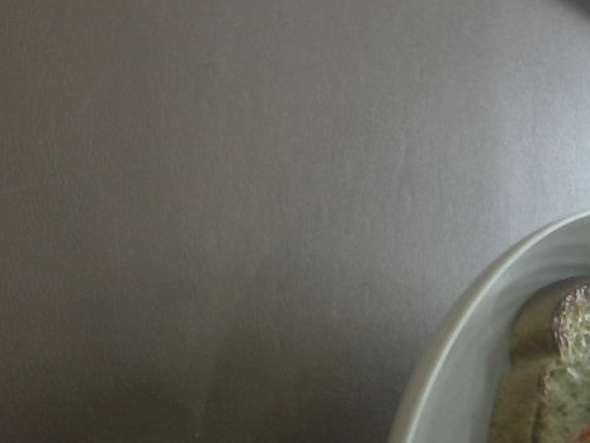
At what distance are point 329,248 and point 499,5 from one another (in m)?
0.149

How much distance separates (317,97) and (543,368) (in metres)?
0.114

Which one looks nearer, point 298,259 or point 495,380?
point 495,380

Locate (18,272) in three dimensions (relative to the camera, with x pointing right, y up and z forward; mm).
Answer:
(-70, -13, 154)

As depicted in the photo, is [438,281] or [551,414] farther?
[438,281]

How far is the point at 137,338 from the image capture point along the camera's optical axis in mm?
166

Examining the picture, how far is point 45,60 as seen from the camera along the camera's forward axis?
16.7 cm

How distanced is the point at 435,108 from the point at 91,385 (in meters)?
0.158

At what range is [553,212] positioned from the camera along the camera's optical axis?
0.836 feet

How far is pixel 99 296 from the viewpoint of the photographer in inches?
6.43

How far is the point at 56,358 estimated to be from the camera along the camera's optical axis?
0.156m

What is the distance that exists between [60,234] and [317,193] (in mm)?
80

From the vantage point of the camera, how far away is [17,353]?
15.1cm

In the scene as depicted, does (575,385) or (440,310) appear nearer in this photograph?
(575,385)

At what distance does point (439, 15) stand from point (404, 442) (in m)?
0.174

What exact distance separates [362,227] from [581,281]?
7.3 cm

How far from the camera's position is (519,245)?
173 mm

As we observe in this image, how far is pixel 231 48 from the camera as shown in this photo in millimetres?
193

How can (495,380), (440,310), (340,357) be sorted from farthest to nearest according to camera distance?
(440,310) > (340,357) > (495,380)

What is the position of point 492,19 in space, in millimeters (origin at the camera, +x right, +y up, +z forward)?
(88, 90, 260)

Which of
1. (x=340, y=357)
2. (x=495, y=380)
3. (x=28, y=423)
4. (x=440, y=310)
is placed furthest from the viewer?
(x=440, y=310)

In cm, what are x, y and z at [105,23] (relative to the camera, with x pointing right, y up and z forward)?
(-5.4, 5.7, 17.6)

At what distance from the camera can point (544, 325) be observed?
0.545 ft
